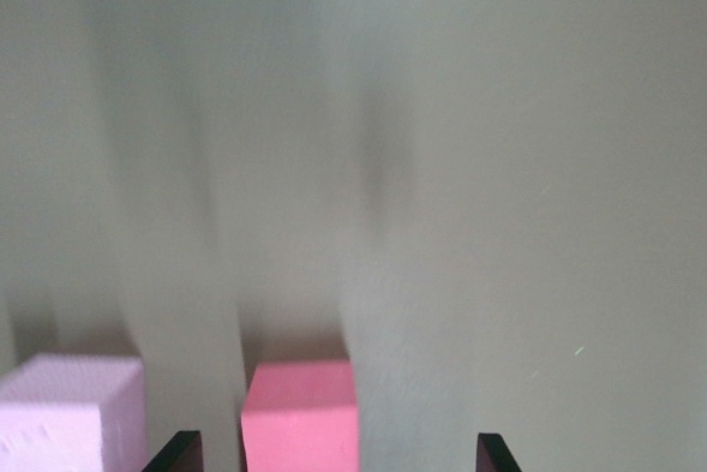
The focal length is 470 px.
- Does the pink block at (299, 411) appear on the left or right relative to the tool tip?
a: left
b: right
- a: left
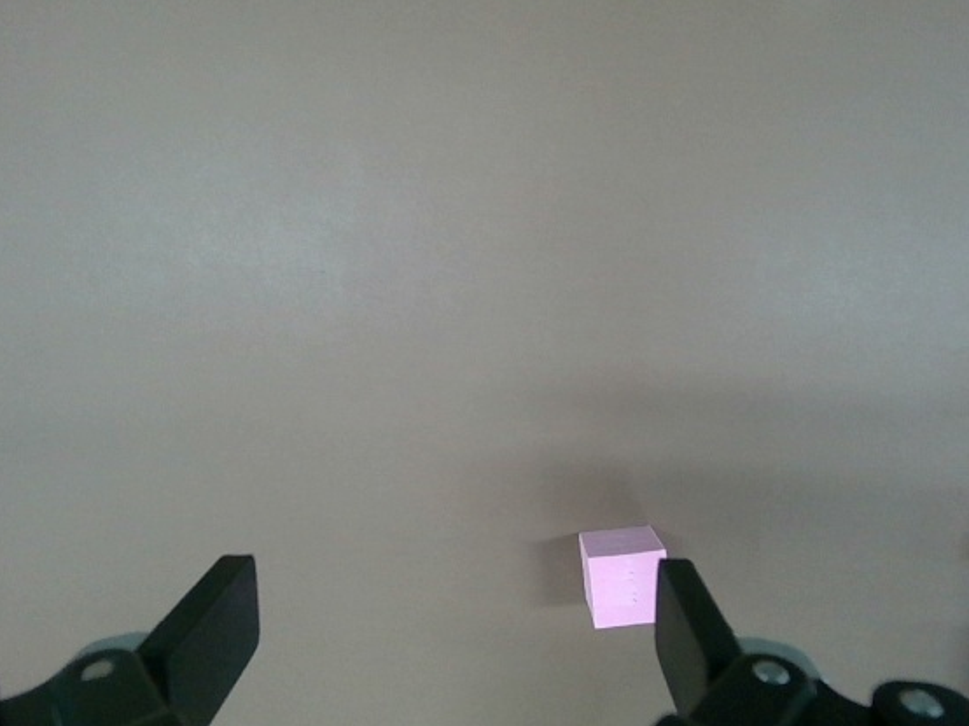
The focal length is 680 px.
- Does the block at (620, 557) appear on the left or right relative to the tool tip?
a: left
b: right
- b: right
